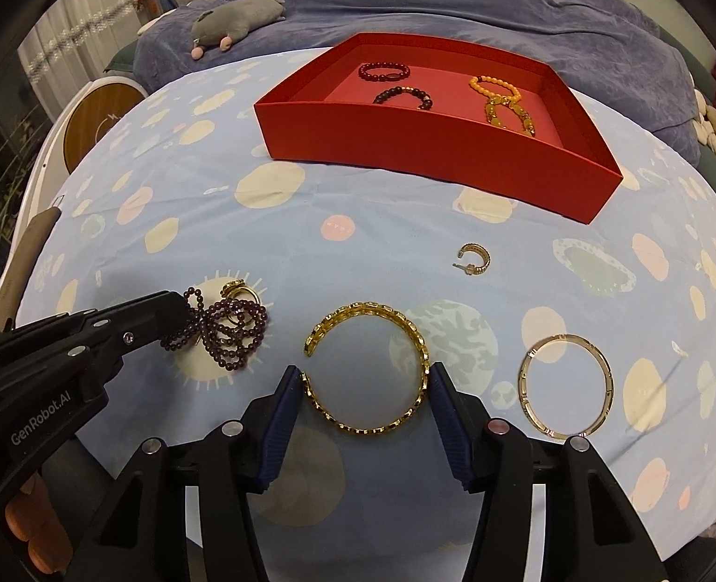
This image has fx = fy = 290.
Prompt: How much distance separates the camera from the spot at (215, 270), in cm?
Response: 15.7

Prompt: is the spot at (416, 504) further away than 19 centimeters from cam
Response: Nope

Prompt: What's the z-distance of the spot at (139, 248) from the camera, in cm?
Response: 17.5

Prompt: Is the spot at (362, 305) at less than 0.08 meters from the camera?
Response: Nope

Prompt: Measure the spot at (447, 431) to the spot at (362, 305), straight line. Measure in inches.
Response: 2.8

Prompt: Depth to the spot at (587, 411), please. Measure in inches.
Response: 4.0

